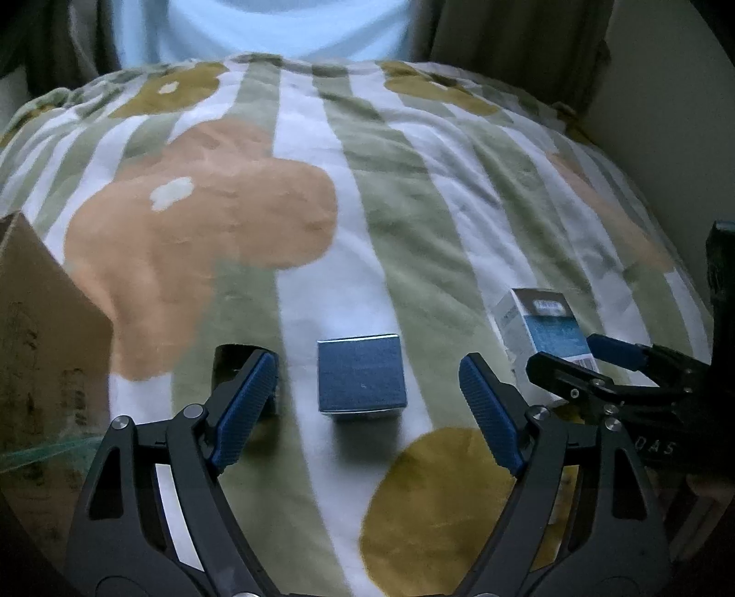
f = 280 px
Depth difference? pixel <503, 113> vs. the small blue cube box seen at <362, 374>.
Around 33 centimeters deeper.
is the camera less than 20 centimeters away from pixel <325, 426>
yep
Based on this photo, what's the distance between the small blue cube box seen at <362, 374> and pixel <325, 426>?
Approximately 4 centimeters.
